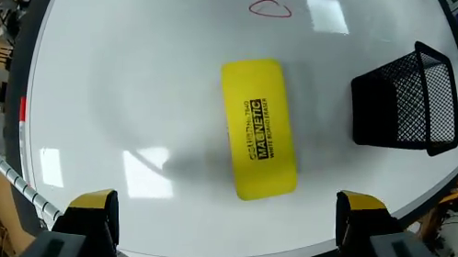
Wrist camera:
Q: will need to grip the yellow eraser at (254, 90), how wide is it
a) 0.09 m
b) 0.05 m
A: b
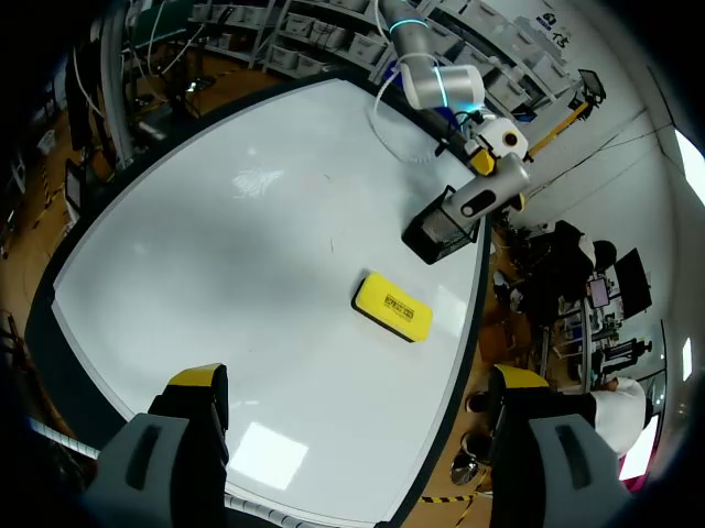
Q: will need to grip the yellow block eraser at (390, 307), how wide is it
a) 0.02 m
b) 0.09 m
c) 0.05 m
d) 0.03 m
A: c
